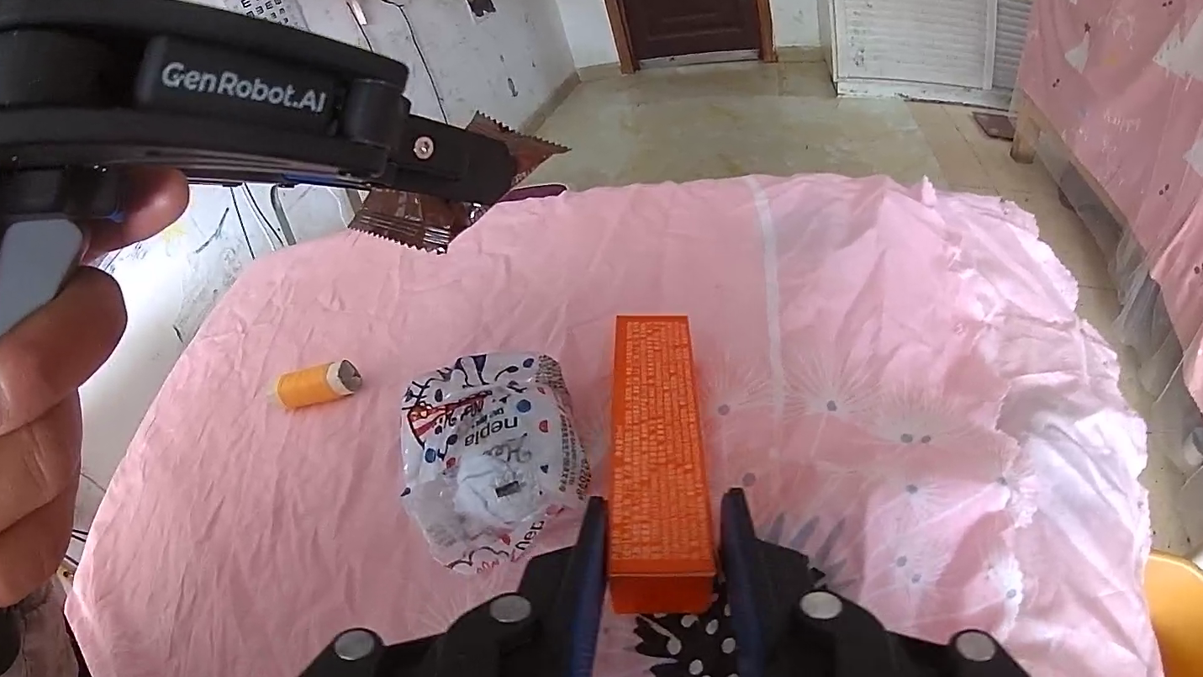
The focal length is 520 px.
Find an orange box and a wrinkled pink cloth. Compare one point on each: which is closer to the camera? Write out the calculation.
Orange box: at (661, 450), depth ≈ 12.9 cm
Wrinkled pink cloth: at (871, 332), depth ≈ 17.3 cm
Comparison: 12.9 < 17.3
Closer to the camera: orange box
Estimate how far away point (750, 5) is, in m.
2.214
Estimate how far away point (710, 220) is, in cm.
22.5
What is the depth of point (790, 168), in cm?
164.9
